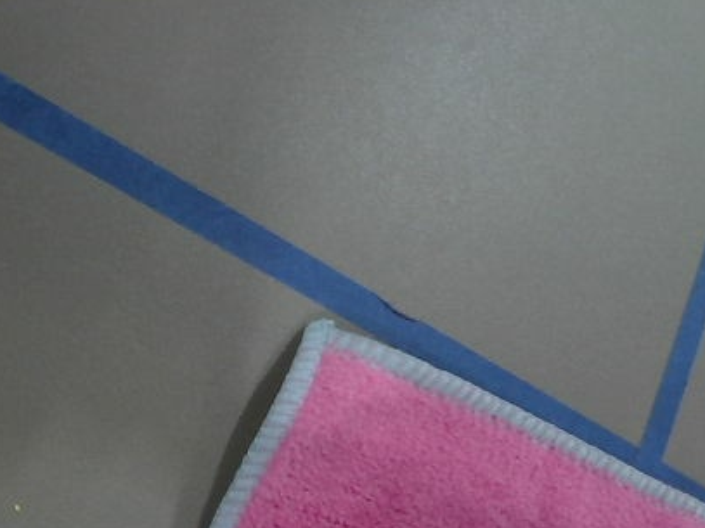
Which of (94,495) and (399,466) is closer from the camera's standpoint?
(94,495)

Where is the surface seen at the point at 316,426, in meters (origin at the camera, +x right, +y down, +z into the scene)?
(-0.009, 0.041, 0.206)

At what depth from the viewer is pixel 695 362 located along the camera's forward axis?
26.5 centimetres

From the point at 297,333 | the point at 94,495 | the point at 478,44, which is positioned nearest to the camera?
the point at 94,495

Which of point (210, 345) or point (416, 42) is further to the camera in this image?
point (416, 42)

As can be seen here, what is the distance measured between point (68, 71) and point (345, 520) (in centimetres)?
13.2

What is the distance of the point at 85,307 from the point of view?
18.5 cm

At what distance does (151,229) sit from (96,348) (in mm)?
31

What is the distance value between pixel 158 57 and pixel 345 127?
5.3 centimetres

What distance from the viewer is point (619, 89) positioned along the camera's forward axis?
10.09 inches

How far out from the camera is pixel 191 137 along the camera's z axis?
0.198 m

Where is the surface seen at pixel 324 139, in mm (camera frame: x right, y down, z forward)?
(-7, -33, 213)

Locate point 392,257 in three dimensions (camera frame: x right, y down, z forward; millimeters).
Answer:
(11, -2, 220)

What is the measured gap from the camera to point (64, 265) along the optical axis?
0.603ft

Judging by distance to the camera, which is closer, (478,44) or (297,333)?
(297,333)

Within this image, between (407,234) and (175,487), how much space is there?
0.090 meters

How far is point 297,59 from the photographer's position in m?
0.211

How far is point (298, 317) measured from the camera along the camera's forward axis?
0.208 meters

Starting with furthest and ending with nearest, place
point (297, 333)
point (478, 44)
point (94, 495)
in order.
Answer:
point (478, 44)
point (297, 333)
point (94, 495)

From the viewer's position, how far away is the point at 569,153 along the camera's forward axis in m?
0.247

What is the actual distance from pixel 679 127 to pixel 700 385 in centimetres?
8.3

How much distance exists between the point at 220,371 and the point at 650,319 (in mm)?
138

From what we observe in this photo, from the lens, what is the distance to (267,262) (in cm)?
20.5
